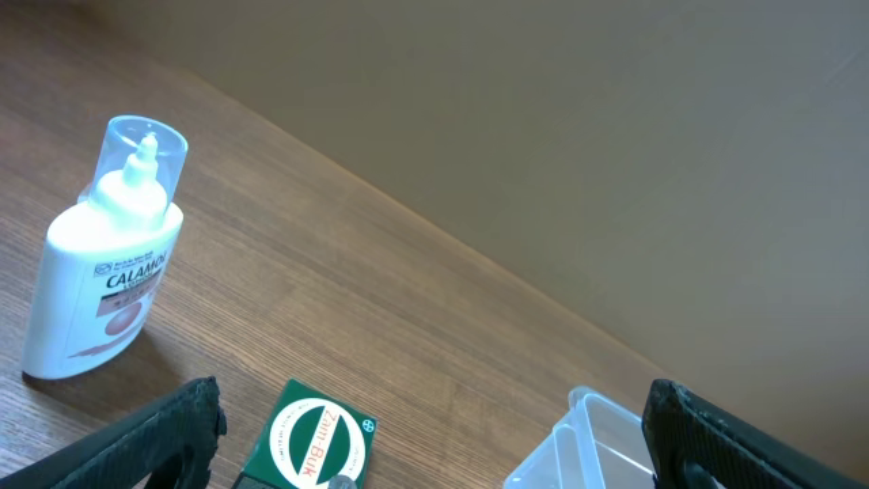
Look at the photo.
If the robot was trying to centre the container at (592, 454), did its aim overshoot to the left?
yes
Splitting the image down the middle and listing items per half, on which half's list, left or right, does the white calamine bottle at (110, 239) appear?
left
